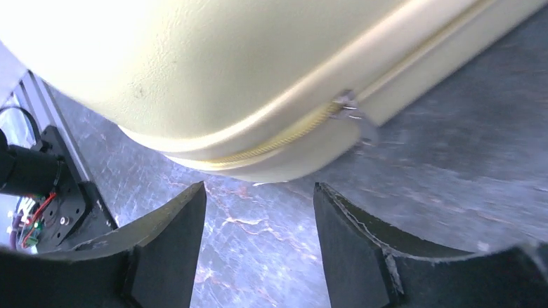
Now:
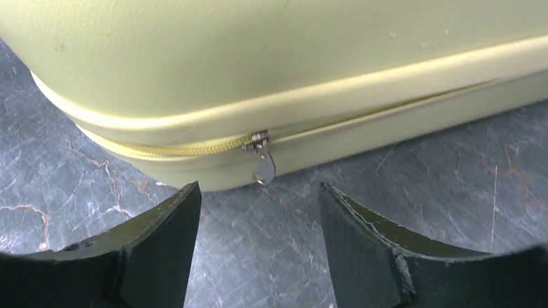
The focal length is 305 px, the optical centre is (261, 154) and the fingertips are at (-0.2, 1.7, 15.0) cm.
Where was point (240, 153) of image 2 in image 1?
[332, 123]
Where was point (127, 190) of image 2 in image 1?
[231, 201]
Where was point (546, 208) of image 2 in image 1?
out of view
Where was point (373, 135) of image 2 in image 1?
[462, 47]
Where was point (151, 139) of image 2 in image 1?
[240, 144]
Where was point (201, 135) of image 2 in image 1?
[286, 121]
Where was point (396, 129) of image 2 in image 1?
[488, 28]
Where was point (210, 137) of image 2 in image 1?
[295, 119]
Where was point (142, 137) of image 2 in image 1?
[232, 146]
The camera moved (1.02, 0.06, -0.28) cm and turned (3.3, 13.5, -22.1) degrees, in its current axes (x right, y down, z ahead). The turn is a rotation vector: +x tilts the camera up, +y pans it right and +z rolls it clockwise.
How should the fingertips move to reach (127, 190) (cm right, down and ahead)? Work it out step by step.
In image 1: (231, 201)
Lens distortion: small
Corrected for the turn = (231, 201) rotated by (-3.3, -13.5, 22.1) degrees = (136, 192)
Parallax in x = 136 − 127 = 9 px, too small to triangulate
Estimated depth ≈ 26.6 cm
Right of the camera = (x − centre x) × depth ÷ focal length = (127 − 261) × 26.6 ÷ 305 = -11.7 cm
Down from the camera = (y − centre y) × depth ÷ focal length = (190 − 154) × 26.6 ÷ 305 = 3.1 cm
Offset = (right, down, depth) − fingertips = (-11.7, 3.1, 26.6) − (-0.2, 1.7, 15.0) = (-11.5, 1.4, 11.6) cm
Between the fingers? no
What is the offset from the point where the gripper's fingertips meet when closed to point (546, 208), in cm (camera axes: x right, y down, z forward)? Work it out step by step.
In image 1: out of view, so can't triangulate
Estimated depth ≈ 22.0 cm
Right of the camera ≈ 20.8 cm
Down from the camera ≈ 4.0 cm
Offset = (right, down, depth) − fingertips = (20.8, 4.0, 22.0) − (-0.2, 1.7, 15.0) = (21.0, 2.3, 7.0) cm
Between the fingers? no
